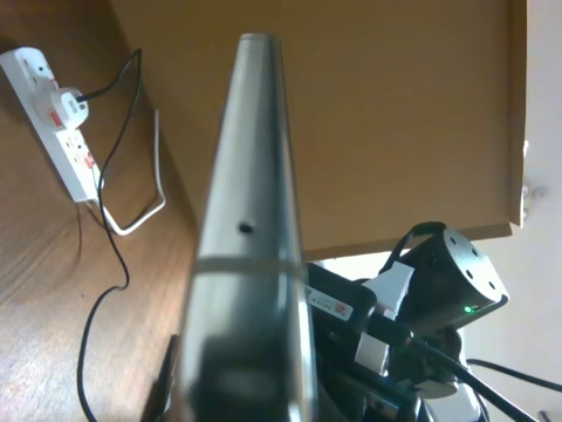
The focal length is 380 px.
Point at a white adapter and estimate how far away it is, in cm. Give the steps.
Position in the image: (56, 115)
Endpoints: (38, 133), (87, 106)
Size in the image = √((87 - 38)² + (133 - 106)²) = 56 px
Physical size ≈ 7.2 cm
Depth = focal length · physical size / size in the image = 380 · 7.2 / 56 = 48.9 cm
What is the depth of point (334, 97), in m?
0.831
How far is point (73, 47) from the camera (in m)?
0.621
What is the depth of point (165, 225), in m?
0.823
